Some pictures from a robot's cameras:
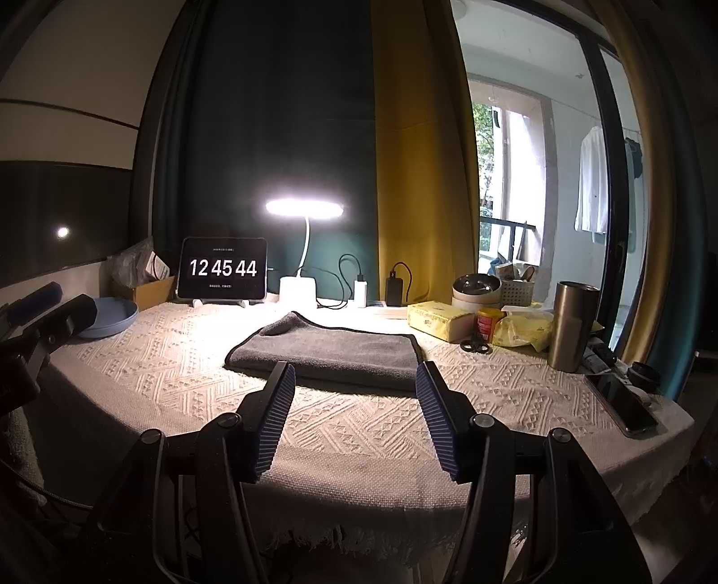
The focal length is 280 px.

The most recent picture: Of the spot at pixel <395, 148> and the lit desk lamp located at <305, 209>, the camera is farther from the spot at pixel <395, 148>.
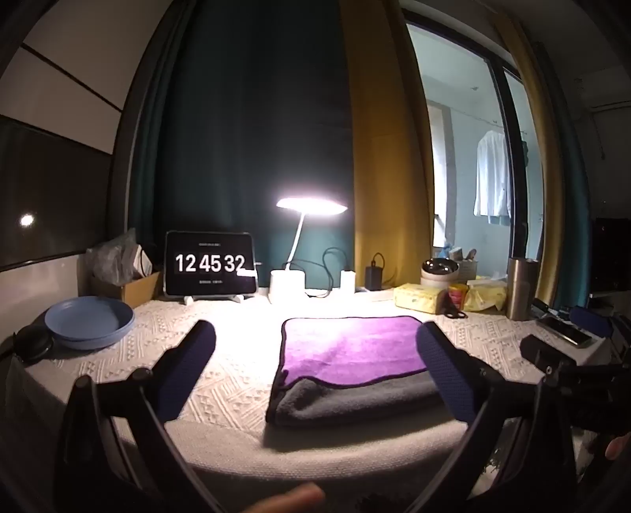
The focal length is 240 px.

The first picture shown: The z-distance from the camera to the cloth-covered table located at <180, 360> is 37cm.
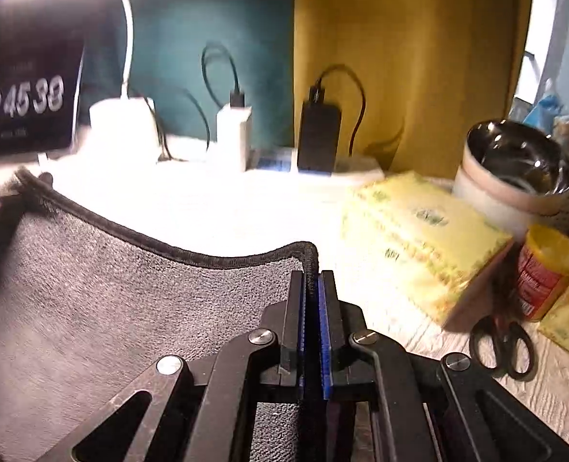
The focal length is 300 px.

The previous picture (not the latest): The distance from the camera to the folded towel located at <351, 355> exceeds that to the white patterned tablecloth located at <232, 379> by 8cm.
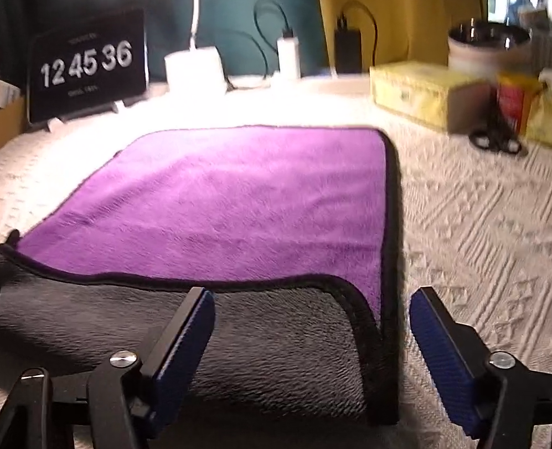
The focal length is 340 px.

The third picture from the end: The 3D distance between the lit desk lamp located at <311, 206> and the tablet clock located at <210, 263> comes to 30cm.
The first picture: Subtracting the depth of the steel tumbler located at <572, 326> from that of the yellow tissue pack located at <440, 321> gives 18cm.
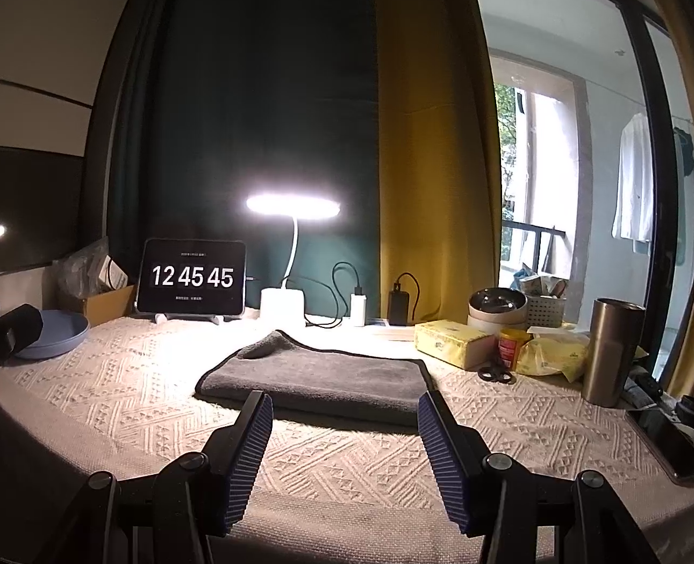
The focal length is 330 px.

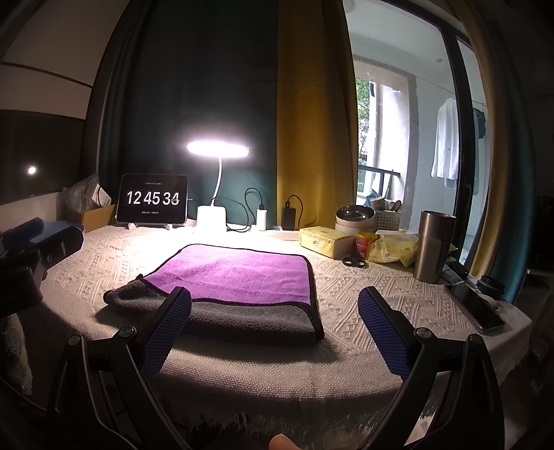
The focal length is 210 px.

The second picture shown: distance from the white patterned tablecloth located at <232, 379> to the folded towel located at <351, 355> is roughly 18cm
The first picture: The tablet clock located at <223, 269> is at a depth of 68cm.
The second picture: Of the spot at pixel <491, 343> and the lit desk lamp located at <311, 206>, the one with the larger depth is the lit desk lamp located at <311, 206>.
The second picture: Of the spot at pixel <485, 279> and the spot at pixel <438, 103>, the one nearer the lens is the spot at pixel <485, 279>.
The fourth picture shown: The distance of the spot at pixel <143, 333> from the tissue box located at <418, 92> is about 34cm.
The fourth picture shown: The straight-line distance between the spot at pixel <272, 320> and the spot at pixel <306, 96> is 37cm.
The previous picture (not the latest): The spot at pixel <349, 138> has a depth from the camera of 66cm.
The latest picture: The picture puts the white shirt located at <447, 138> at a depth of 131cm.
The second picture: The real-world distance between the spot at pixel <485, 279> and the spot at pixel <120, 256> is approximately 90cm.
